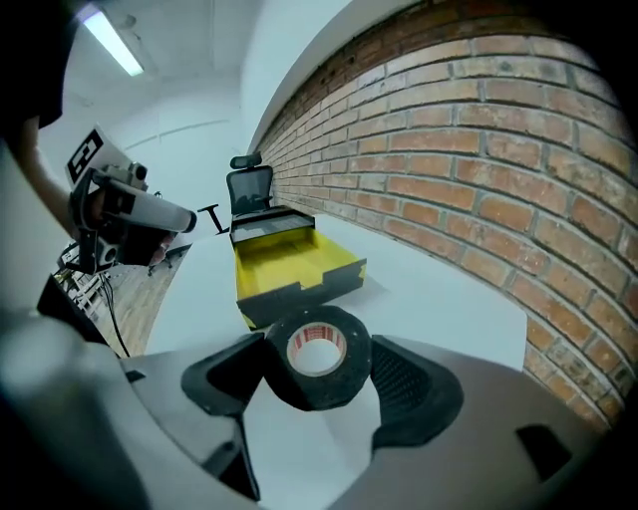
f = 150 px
Please tell me the depth of the surface at (355, 154) as seen from the camera. Use mm. Digits only.
455

What is the depth value of the box @ (283, 262)? Use mm. Digits only.
324

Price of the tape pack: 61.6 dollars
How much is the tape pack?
The tape pack costs 61.6 dollars.

how far away is the box @ (283, 262) from the surface at (237, 301)
Use mm. Digits only.
176

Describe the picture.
A gripper holds a roll of black tape over a white table, with an open black and yellow box ahead and a brick wall on the right.

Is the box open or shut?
The box is open.

Is the office chair @ (249, 189) in excess of 540 mm from the lens?
yes

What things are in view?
A roll of tape, a box, a white table, an office chair, a brick wall, a ceiling light and gripper devices.

